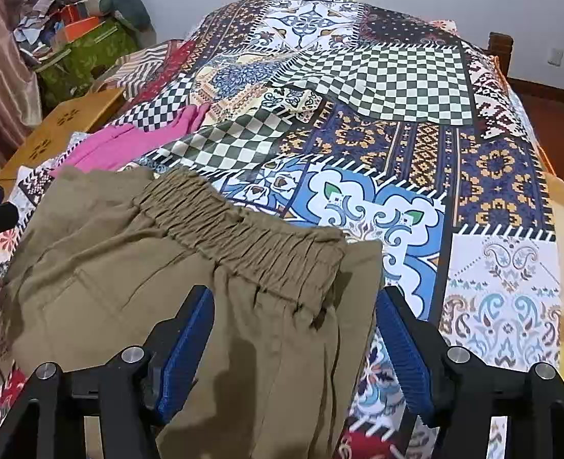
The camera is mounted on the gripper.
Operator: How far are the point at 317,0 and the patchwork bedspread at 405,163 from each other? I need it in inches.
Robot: Around 21.0 inches.
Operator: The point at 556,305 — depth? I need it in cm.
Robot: Around 16.4 centimetres.
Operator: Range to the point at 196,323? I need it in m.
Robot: Around 0.094 metres.
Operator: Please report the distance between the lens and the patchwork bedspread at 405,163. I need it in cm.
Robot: Around 28.7 centimetres.
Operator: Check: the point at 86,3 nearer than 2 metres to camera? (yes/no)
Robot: Yes.
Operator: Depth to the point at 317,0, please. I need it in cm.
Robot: Around 57.2 centimetres.
